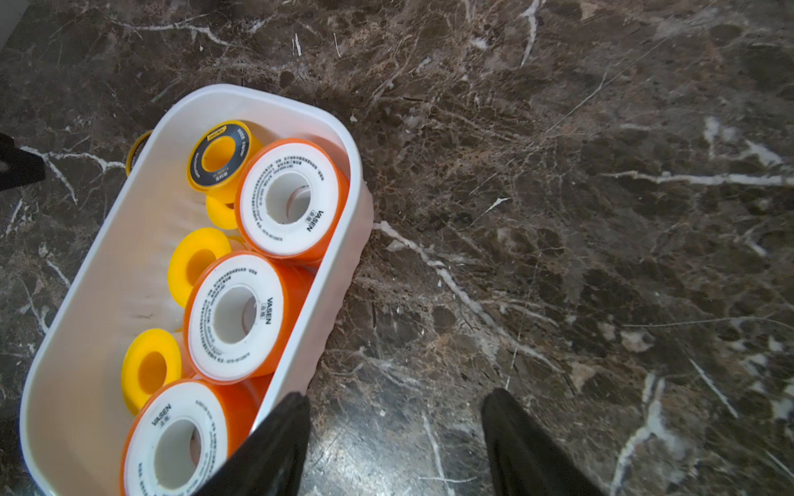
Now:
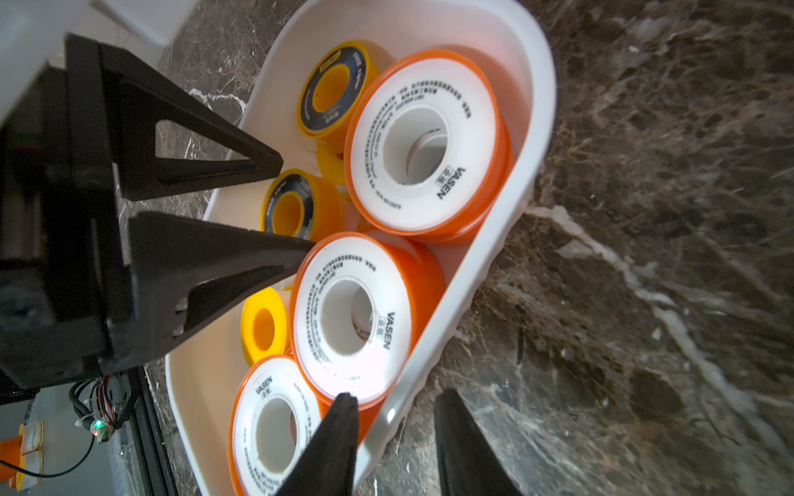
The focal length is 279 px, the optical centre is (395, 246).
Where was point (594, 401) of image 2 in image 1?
[417, 333]
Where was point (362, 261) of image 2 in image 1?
[246, 270]
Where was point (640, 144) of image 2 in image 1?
[417, 181]
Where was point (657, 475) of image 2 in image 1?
[451, 363]
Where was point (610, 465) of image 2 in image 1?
[430, 369]
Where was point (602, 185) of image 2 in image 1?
[403, 206]
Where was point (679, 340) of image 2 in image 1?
[449, 283]
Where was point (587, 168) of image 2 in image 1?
[395, 197]
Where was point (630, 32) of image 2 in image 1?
[404, 122]
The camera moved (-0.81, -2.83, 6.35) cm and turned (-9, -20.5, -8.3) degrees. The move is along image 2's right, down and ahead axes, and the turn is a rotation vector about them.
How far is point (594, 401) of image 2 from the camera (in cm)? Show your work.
Match in image 1: (417, 333)
Lens distortion: small, but non-square pixels can throw off triangulation
Depth ≈ 11.8 cm
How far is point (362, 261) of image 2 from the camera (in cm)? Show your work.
Match in image 1: (246, 270)
Lens distortion: small
With the camera's turn undone = (246, 270) rotated by (9, 20.5, 8.3) degrees = (359, 213)
Disparity in y = 213 − 261 = -48 px
Pixels from centre = 213 − 246 = -33 px
Depth = (focal length × move down − pixels from centre × move ahead) ÷ disparity = (279 × (-2.83) − (-33) × 6.35) ÷ (-48) = (-789.57 − (-209.55)) ÷ (-48) = -580.02 ÷ (-48) = 12.1 cm
